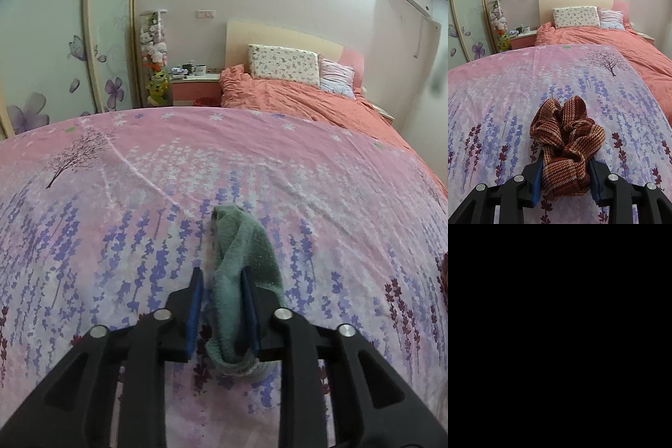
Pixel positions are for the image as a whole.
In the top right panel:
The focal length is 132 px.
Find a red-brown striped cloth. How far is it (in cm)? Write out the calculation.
Location: (569, 140)
Edges: (543, 151), (604, 139)
Span in pixels = √((604 − 543)² + (151 − 139)²) = 62 px
True span ≈ 5.1 cm
Distance = focal length × true span ÷ span in pixels = 132 × 5.1 ÷ 62 = 10.9 cm
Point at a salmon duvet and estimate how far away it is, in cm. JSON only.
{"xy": [641, 53], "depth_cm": 96.0}
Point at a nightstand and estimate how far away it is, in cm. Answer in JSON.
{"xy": [522, 38], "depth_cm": 148.9}
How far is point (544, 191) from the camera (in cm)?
8.5
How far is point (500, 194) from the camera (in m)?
0.063
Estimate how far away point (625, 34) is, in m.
1.332
